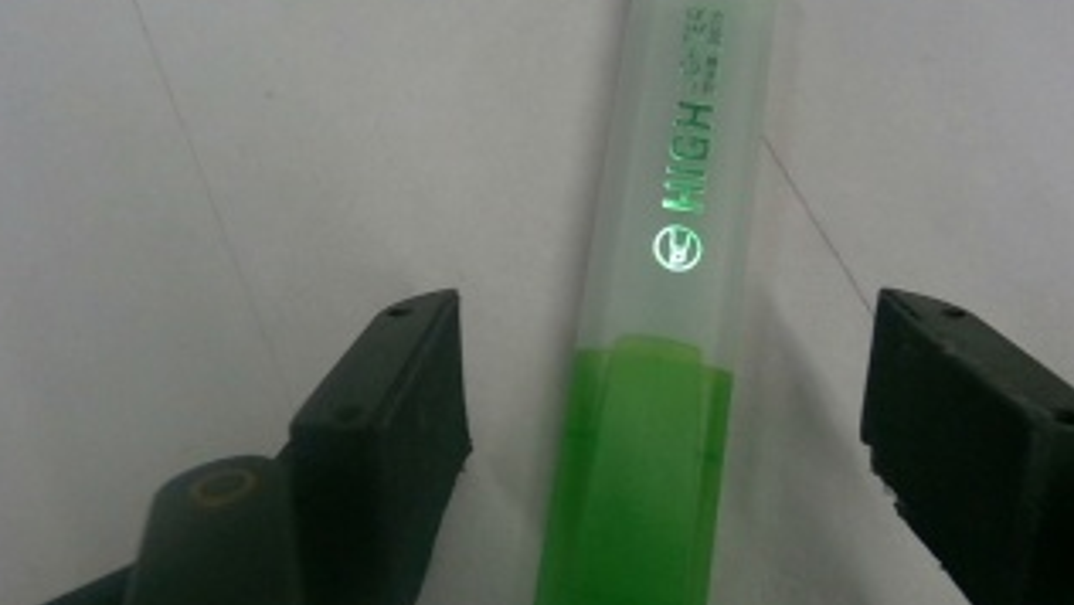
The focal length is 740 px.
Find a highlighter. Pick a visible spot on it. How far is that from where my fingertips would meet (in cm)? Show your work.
Where the fingertips would meet: pixel (658, 344), depth ~ 11.2 cm
Highlighter: pixel (623, 579), depth ~ 9.8 cm
Forward = object depth - fingertip depth = 9.8 - 11.2 = -1.4 cm
Right of the fingertips ~ -0.6 cm
Down from the fingertips ~ 3.0 cm
Distance = sqrt(forward**2 + right**2 + down**2) = sqrt((-1.4)**2 + (-0.6)**2 + 3.0**2) = 3.4 cm
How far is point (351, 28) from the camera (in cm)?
13.6
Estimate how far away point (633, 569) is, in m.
0.098
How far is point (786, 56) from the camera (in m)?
0.137
